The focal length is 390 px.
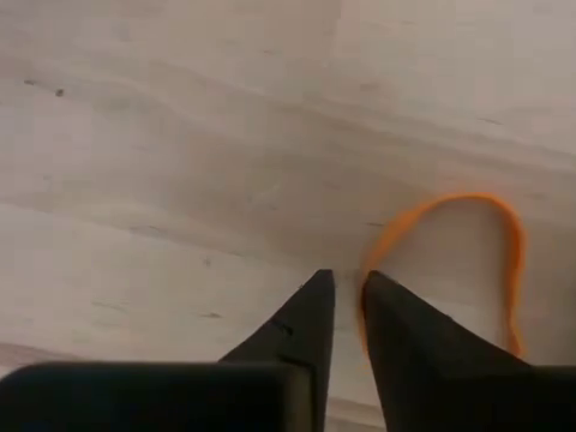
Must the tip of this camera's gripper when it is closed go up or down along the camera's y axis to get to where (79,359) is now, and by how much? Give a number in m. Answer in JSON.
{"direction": "down", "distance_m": 0.025}

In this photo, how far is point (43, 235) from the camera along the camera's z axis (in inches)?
4.55

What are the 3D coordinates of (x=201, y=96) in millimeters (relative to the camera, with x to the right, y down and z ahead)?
(-22, -30, 100)

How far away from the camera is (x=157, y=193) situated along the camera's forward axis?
10.8 cm

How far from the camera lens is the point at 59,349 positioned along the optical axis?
0.408 feet

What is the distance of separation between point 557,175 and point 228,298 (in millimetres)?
93

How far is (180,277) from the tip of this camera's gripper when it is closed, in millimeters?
50

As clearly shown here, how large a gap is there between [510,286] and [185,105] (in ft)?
0.32

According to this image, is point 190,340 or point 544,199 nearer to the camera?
point 544,199

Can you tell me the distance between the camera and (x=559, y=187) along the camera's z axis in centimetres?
9.2

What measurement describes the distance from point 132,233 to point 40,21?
5.7 centimetres

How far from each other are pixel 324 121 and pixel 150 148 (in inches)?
1.81

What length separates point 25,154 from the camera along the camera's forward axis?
0.362 ft

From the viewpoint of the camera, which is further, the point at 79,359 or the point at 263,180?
the point at 79,359

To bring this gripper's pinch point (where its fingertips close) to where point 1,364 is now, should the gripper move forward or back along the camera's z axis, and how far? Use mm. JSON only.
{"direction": "forward", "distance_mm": 20}

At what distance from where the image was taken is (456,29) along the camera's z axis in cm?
8.8

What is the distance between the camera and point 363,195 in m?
0.10

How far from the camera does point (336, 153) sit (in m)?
0.10

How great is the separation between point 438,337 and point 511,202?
5.0 centimetres

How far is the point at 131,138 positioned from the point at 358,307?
0.08 metres

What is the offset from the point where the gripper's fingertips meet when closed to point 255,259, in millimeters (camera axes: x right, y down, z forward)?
(-28, -7, 1)

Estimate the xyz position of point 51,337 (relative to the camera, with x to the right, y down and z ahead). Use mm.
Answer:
(-72, 37, 124)

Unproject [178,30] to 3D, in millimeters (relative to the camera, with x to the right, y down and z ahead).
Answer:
(-27, -45, 97)

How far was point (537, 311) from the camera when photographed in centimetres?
9.9
